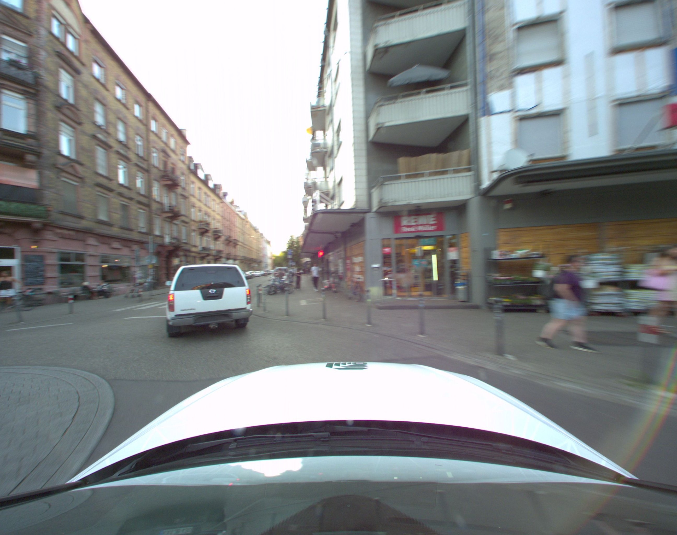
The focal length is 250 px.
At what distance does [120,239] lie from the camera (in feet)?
65.9

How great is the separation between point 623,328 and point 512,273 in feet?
8.68

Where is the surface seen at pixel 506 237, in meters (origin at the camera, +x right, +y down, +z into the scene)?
(4.99, -0.87, 7.76)

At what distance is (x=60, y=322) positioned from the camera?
909cm

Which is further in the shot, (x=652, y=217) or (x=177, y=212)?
(x=177, y=212)

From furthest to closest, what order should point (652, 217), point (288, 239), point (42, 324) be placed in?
point (288, 239)
point (42, 324)
point (652, 217)

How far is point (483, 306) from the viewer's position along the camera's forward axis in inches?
308

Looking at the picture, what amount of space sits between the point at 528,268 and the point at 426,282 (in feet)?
14.9

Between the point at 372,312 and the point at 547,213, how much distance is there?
19.4ft

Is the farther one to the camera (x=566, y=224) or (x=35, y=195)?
(x=35, y=195)

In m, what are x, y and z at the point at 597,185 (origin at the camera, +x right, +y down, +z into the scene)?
(7.21, -2.25, 7.18)

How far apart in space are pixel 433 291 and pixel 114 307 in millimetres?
15968

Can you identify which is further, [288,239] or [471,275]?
[288,239]

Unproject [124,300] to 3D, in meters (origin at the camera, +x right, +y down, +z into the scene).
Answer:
(-14.00, 2.19, 16.24)

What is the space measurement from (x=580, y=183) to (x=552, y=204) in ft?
2.57

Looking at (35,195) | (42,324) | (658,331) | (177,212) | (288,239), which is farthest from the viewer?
(288,239)

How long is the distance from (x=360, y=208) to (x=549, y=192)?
232 inches

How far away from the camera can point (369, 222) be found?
32.1ft

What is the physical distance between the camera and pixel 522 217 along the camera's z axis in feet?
25.0

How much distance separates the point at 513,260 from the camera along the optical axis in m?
7.71

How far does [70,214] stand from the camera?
1545 cm

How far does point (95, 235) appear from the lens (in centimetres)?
1753

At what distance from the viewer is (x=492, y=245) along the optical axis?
24.3ft
